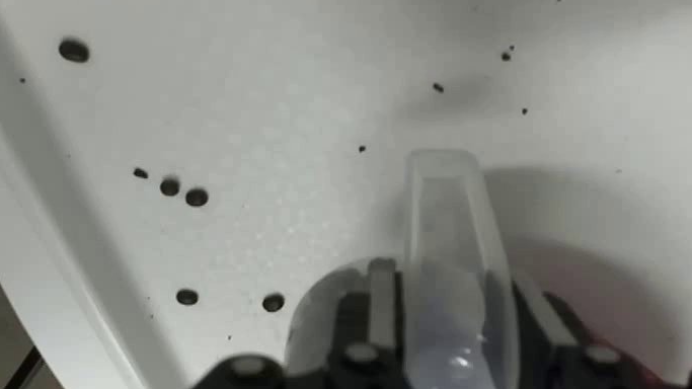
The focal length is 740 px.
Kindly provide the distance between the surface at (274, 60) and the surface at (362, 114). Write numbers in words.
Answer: Four centimetres.
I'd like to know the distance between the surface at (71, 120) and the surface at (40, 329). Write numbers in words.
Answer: Fourteen centimetres.
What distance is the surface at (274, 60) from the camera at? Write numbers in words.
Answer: Thirty-one centimetres.
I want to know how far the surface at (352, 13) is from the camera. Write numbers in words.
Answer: Thirty centimetres.
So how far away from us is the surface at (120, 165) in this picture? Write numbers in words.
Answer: Thirty-four centimetres.
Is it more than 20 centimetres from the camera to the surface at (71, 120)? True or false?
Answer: True.
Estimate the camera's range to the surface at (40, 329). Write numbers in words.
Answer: Forty-one centimetres.
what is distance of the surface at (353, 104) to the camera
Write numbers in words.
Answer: Thirty-one centimetres.
